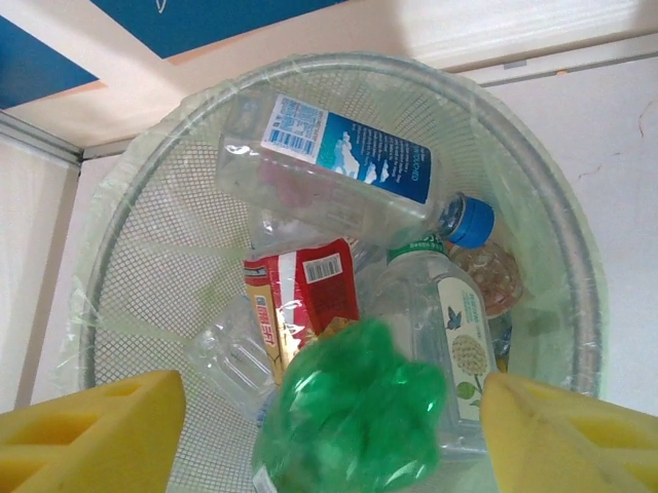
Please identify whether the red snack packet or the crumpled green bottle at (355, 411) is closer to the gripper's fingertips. crumpled green bottle
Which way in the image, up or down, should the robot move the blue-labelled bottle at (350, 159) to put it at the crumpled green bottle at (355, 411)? down
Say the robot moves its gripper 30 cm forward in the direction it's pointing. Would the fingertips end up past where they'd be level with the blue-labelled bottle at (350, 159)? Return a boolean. true
